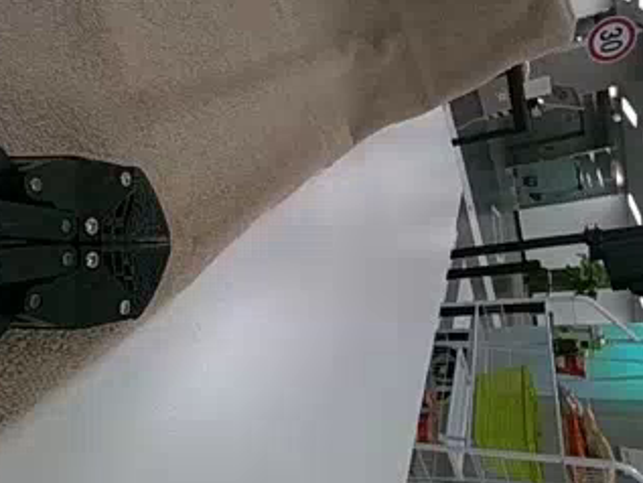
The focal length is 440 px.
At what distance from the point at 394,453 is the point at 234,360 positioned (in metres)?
0.284

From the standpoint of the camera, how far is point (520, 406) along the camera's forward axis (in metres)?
1.481

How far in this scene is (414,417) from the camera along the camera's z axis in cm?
54.0

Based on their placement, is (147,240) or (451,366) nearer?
(147,240)

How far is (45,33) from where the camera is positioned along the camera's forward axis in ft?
0.620

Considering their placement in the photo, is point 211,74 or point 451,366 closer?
point 211,74

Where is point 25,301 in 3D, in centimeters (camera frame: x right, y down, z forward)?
(-9.2, 1.9, 13.4)

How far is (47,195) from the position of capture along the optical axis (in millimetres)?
141

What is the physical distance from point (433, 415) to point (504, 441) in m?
0.336

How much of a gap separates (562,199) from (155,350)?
34.096 ft

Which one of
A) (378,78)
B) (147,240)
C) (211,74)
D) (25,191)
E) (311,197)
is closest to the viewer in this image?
(25,191)

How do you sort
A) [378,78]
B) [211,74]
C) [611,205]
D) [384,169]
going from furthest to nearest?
[611,205]
[384,169]
[378,78]
[211,74]

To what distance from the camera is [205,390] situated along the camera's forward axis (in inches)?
9.57

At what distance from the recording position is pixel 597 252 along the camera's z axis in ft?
6.607

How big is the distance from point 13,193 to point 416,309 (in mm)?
528

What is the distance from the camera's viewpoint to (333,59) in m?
0.404

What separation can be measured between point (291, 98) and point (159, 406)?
0.246 meters

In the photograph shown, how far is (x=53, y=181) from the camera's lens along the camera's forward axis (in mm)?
144

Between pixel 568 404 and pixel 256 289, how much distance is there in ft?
5.022

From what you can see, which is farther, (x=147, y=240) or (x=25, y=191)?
(x=147, y=240)

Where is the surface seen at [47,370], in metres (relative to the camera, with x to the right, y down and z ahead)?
(-0.107, 0.051, 0.171)

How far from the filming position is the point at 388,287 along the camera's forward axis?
51.7 centimetres

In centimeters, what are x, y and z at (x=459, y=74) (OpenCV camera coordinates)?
(14.2, -17.3, 45.3)
